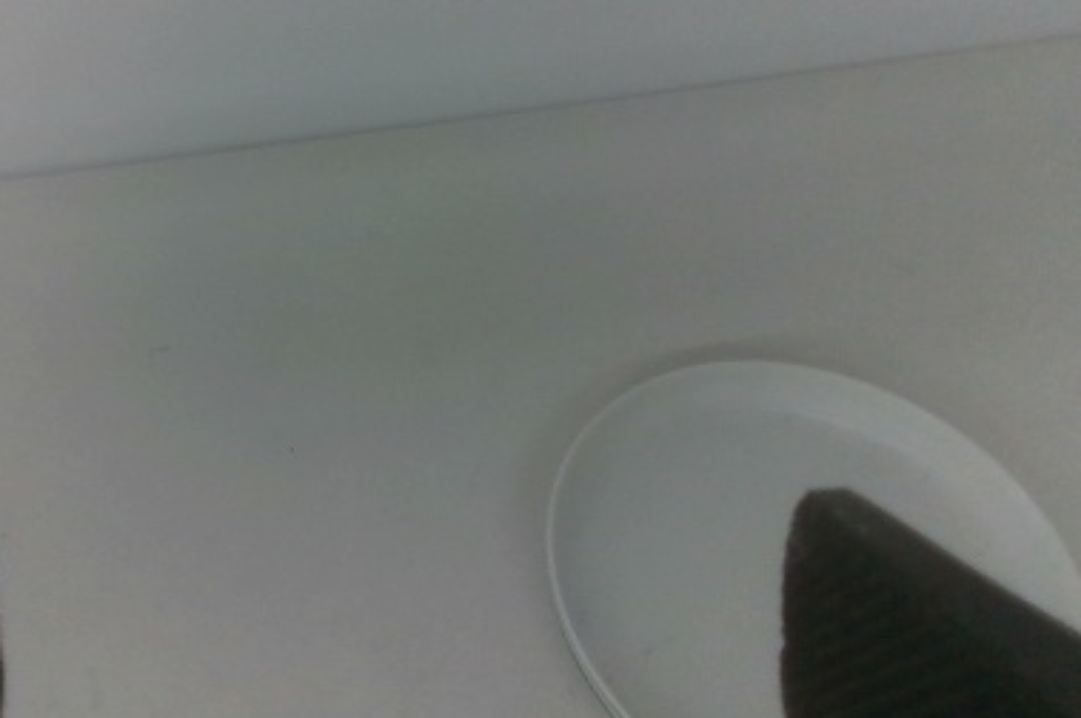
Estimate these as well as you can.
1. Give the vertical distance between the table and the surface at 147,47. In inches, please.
approx. 2.5 inches
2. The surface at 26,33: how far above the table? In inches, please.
approx. 3.2 inches
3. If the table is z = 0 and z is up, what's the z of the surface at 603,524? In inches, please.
approx. 0.0 inches
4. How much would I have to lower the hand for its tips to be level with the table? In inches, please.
approx. 12.3 inches
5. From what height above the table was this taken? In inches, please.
approx. 16.5 inches
